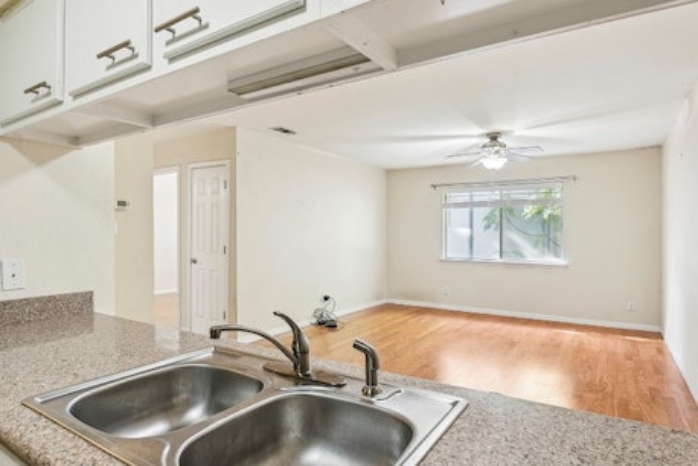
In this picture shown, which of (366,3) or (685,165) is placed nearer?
(366,3)

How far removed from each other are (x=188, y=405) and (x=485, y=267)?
5.77 m

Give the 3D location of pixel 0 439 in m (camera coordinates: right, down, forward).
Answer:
(-0.71, 0.42, 0.83)

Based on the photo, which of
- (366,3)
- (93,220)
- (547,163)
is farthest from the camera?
(547,163)

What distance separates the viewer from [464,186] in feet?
21.6

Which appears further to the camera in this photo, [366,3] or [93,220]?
[93,220]

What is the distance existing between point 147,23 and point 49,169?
1105 mm

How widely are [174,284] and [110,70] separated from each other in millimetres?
7760

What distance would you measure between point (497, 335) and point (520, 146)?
235 cm

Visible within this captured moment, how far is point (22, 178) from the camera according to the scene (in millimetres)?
1722

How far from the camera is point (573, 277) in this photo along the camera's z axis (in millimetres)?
5776

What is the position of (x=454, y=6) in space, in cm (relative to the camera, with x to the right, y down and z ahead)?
(21, -45, 82)

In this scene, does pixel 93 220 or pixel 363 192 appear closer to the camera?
pixel 93 220

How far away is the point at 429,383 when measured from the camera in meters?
1.08

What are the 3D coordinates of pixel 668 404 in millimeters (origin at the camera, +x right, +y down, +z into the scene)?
(2354, 1267, 3081)

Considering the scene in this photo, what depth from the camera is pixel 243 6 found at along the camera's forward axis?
878 mm

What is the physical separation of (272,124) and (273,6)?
11.8ft

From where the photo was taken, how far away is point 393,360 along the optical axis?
161 inches

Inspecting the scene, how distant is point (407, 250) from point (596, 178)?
9.66 ft

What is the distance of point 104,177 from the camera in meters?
1.97

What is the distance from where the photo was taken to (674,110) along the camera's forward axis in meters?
3.76

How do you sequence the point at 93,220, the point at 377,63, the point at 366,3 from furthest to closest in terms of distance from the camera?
the point at 93,220, the point at 377,63, the point at 366,3

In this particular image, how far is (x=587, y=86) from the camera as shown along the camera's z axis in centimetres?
314
